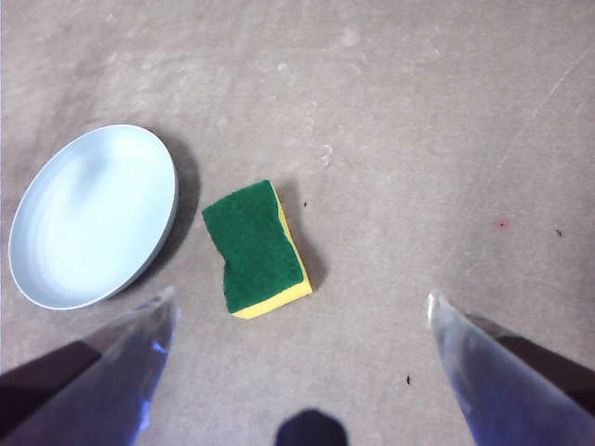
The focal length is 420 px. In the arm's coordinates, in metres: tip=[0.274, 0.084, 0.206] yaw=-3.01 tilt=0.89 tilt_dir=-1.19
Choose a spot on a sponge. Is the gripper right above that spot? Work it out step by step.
Sponge: pixel (265, 276)
Spot straight below the gripper: (381, 379)
Gap right in the picture ~ -0.078 m
Gap up in the picture ~ 0.073 m
Picture right, in the arm's axes = (cos(yaw), sin(yaw)) = (cos(-3.01), sin(-3.01)) = (-0.991, -0.131)
Picture up, in the arm's axes = (-sin(yaw), cos(yaw)) = (0.131, -0.991)
Move = gap right * picture right + gap up * picture up = -0.078 * (-0.991, -0.131) + 0.073 * (0.131, -0.991) = (0.087, -0.062) m
Goal = tip + move = (0.274, 0.084) + (0.087, -0.062) = (0.361, 0.022) m
Length of the move = sqrt(0.087**2 + (-0.062)**2) = 0.107 m
Lined up (within 0.02 m)? 0.107 >= 0.02, so no
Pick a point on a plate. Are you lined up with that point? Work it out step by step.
Plate: pixel (94, 217)
Spot straight below the gripper: (381, 379)
Gap right in the picture ~ -0.285 m
Gap up in the picture ~ 0.168 m
Picture right, in the arm's axes = (cos(yaw), sin(yaw)) = (cos(-3.01), sin(-3.01)) = (-0.991, -0.131)
Picture up, in the arm's axes = (-sin(yaw), cos(yaw)) = (0.131, -0.991)
Move = gap right * picture right + gap up * picture up = -0.285 * (-0.991, -0.131) + 0.168 * (0.131, -0.991) = (0.304, -0.129) m
Goal = tip + move = (0.274, 0.084) + (0.304, -0.129) = (0.578, -0.045) m
Length of the move = sqrt(0.304**2 + (-0.129)**2) = 0.330 m
Lined up (within 0.02 m)? 0.330 >= 0.02, so no
